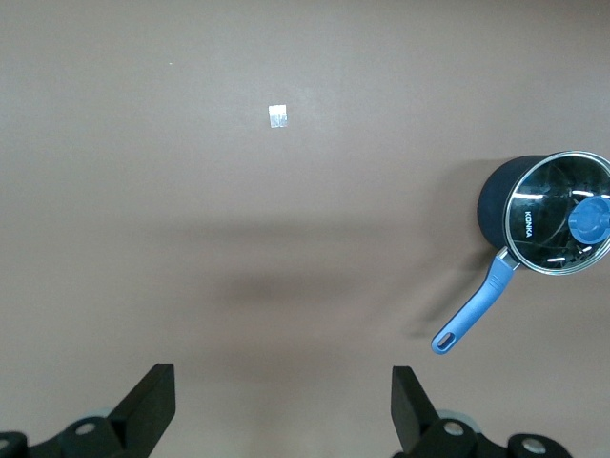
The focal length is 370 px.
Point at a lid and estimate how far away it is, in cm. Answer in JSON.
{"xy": [547, 195], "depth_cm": 48.4}
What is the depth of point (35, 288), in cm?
56.1
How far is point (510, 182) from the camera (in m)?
0.50
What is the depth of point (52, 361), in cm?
58.8
